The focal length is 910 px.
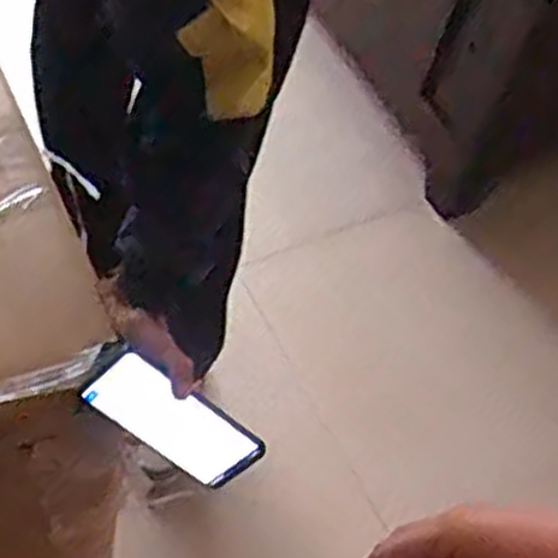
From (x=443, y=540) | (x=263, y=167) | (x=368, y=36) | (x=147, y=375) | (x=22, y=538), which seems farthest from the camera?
(x=263, y=167)

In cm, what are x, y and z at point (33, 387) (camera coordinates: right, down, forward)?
(-21.3, 9.3, 76.5)

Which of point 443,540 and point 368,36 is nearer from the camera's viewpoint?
point 443,540

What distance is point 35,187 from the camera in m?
0.903

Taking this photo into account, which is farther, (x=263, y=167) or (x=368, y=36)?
(x=263, y=167)

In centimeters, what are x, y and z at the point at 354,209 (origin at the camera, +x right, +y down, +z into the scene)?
(17.7, -16.0, 229.6)

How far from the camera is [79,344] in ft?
2.610

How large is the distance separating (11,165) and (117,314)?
0.239m

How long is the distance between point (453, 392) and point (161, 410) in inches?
50.76

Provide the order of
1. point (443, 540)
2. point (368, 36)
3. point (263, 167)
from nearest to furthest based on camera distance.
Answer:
1. point (443, 540)
2. point (368, 36)
3. point (263, 167)

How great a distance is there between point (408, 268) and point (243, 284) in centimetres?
41.6

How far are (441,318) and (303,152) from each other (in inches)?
22.48

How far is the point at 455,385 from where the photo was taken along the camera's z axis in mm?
1973

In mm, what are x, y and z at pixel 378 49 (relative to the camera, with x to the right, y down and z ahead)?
(190, -447, 1940)

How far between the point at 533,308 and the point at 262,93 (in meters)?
1.250

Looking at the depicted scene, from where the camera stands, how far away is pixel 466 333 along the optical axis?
1.917m

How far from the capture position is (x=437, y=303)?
1.927 metres

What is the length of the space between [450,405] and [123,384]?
1325mm

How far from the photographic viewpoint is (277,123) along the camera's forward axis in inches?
87.87

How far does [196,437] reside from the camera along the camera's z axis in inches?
30.98

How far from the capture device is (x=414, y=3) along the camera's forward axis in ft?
5.909

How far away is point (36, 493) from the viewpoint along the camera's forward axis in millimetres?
1297
